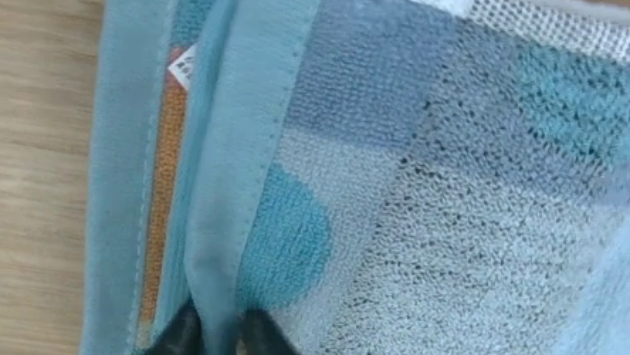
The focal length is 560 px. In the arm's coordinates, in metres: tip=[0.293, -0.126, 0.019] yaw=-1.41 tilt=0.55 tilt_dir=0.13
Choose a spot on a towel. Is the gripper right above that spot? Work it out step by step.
Towel: pixel (423, 162)
Where the gripper would land: (224, 322)
Offset right in the image ≈ 0.049 m
Offset up in the image ≈ 0.043 m
Image right, in the arm's axes = (cos(yaw), sin(yaw)) = (cos(-1.41), sin(-1.41)) = (0.160, -0.987)
Image up, in the arm's axes = (-sin(yaw), cos(yaw)) = (0.987, 0.160)
Move = offset right × image right + offset up × image up = 0.049 × (0.160, -0.987) + 0.043 × (0.987, 0.160) = (0.050, -0.041) m
Target = tip + move = (0.293, -0.126) + (0.050, -0.041) = (0.343, -0.167) m
Distance to move = √(0.050² + (-0.041)²) = 0.065 m
Lined up (within 0.02 m)? 0.065 ≥ 0.02, so no
